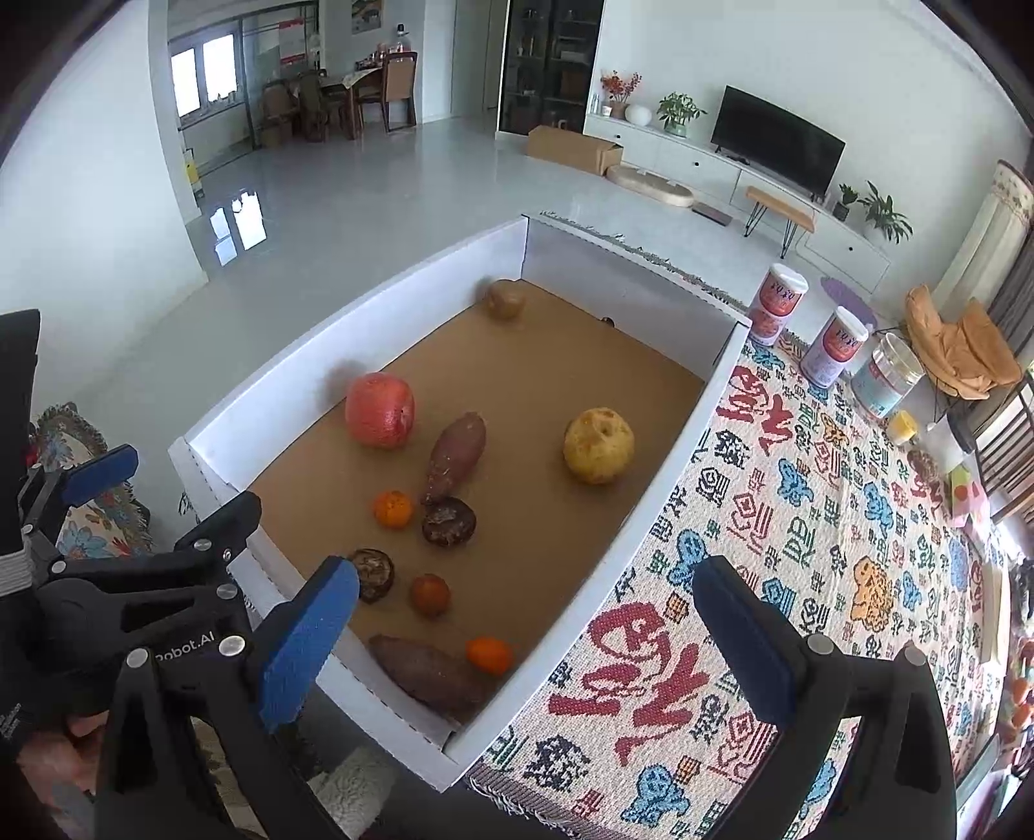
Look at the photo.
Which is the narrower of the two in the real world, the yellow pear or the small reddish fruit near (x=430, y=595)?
the small reddish fruit

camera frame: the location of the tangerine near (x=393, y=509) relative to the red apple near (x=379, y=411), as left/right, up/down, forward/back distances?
0.7 inches right, 3.1 inches down, 0.5 inches back

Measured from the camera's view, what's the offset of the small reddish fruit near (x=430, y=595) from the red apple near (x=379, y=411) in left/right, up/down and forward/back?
2.1 inches right, 5.4 inches down, 1.8 inches back

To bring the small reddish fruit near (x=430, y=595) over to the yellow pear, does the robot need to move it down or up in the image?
up

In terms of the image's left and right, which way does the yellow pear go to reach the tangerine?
left

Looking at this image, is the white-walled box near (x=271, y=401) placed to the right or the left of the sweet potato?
left

